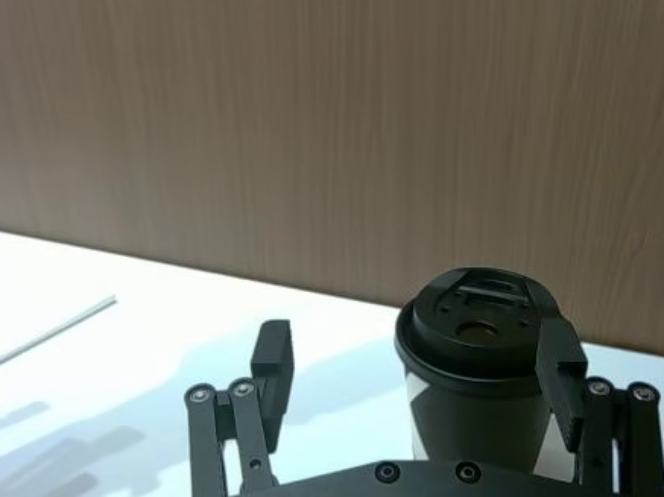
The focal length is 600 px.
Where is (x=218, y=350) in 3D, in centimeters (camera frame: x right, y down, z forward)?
(-8.4, 7.5, 45.6)

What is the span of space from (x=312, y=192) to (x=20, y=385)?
0.246m

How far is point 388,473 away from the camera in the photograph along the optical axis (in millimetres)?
122

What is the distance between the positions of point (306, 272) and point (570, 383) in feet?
1.251

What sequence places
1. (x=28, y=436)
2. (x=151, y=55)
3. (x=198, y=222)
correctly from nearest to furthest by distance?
(x=28, y=436) → (x=151, y=55) → (x=198, y=222)

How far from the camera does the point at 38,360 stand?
452 millimetres

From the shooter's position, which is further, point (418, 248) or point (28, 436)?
point (418, 248)

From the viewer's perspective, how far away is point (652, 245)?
1.312 feet

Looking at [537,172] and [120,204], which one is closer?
[537,172]

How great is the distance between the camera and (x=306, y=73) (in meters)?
0.444

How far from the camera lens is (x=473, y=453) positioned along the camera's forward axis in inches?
11.27

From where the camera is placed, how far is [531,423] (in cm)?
27.7

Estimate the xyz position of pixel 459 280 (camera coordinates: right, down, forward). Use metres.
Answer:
(0.067, 0.017, 0.312)

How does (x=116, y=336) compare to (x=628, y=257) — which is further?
(x=116, y=336)

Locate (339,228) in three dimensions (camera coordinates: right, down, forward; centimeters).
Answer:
(0.7, -1.7, 49.2)

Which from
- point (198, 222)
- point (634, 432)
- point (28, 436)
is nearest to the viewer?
point (634, 432)

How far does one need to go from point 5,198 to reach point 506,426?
55.8 centimetres

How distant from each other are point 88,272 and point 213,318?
5.89 inches

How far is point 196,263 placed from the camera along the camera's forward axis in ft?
1.857

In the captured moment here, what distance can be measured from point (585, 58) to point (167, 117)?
334mm

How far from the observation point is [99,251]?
1.973ft

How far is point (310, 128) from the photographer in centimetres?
46.2

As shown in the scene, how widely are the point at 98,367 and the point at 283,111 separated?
230 millimetres
